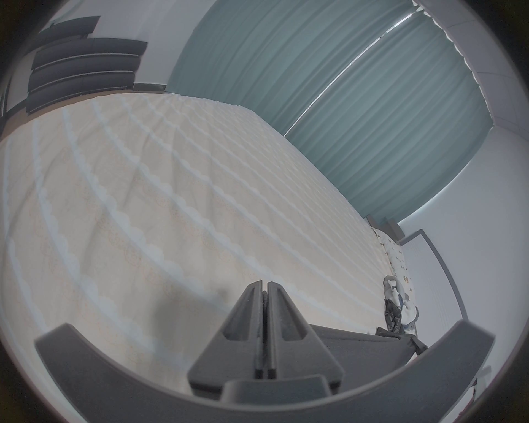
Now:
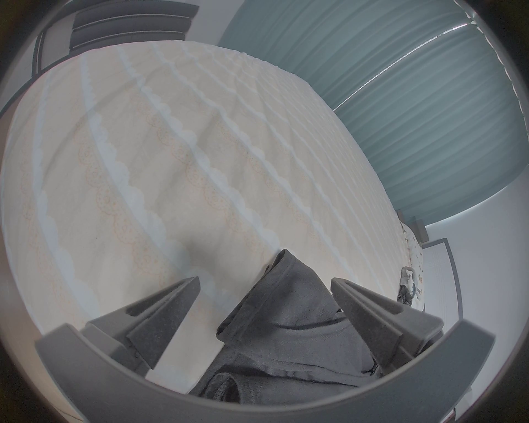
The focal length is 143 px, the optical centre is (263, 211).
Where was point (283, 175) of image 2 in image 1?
[191, 271]
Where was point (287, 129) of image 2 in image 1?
[206, 192]
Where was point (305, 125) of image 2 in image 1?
[238, 172]
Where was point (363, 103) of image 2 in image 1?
[312, 122]
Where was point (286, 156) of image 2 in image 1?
[198, 237]
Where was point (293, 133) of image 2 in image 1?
[214, 194]
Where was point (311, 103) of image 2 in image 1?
[253, 137]
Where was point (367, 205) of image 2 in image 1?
[327, 240]
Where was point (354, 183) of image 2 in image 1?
[308, 221]
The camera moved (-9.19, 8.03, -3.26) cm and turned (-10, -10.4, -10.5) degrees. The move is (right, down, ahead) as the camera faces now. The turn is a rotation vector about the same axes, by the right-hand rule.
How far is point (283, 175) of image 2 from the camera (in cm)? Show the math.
Match in image 1: (191, 271)
Lens distortion: too large to triangulate
Estimated depth ≈ 20.2 cm
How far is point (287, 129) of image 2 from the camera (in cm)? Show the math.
Match in image 1: (206, 192)
Lens distortion: too large to triangulate
Estimated depth ≈ 26.6 cm
